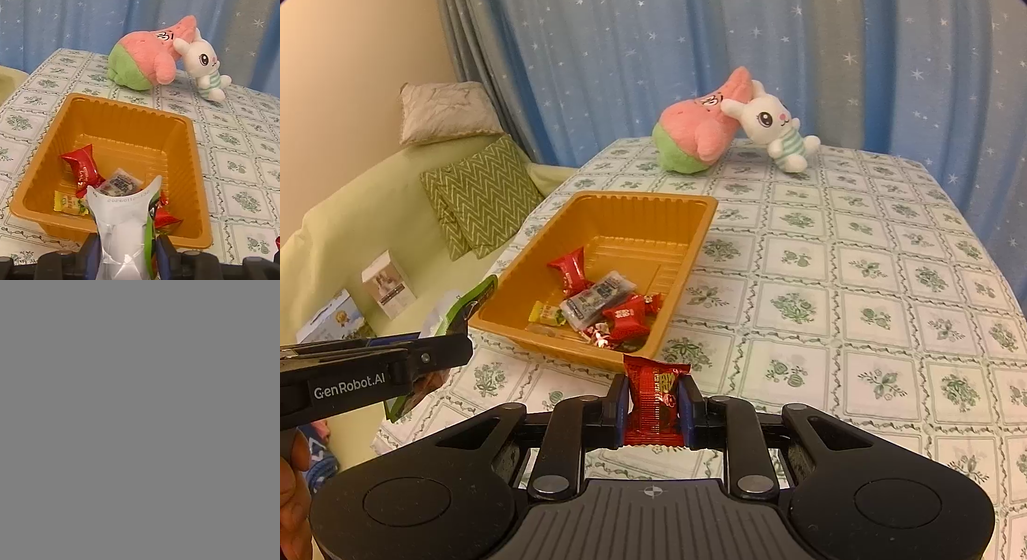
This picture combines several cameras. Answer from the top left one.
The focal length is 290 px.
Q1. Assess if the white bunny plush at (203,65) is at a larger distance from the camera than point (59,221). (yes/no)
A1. yes

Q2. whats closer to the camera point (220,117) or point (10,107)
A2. point (10,107)

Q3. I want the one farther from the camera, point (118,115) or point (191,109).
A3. point (191,109)

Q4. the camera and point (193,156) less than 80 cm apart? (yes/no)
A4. yes

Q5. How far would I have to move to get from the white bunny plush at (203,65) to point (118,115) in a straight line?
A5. about 29.9 cm

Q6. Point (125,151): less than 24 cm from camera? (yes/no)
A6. no

